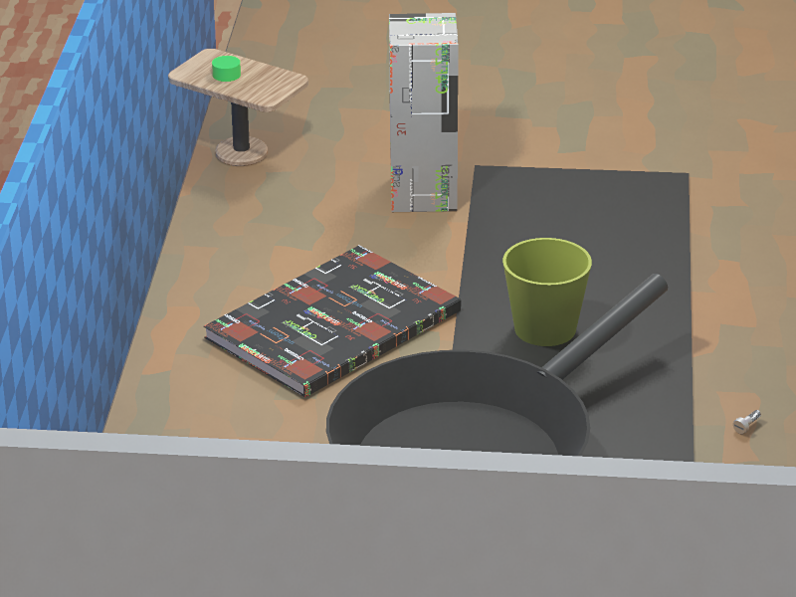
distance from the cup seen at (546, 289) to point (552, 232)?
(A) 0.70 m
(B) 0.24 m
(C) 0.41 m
B
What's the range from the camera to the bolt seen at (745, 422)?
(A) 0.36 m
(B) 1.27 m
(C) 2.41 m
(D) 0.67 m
C
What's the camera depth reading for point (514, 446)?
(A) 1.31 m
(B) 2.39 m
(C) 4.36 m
B
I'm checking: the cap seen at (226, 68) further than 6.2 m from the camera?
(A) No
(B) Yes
A
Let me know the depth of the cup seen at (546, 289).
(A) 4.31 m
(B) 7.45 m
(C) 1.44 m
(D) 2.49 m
D
